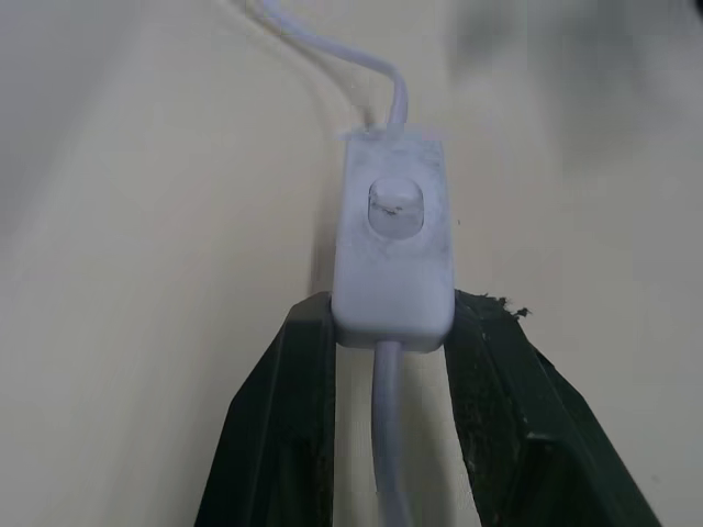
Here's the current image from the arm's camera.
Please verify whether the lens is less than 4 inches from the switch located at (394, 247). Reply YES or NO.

YES

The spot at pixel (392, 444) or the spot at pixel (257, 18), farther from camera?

spot at pixel (257, 18)

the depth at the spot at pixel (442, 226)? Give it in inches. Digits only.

3.4

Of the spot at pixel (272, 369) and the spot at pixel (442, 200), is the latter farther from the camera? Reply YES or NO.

YES

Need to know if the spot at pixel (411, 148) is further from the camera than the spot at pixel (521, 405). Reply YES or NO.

YES

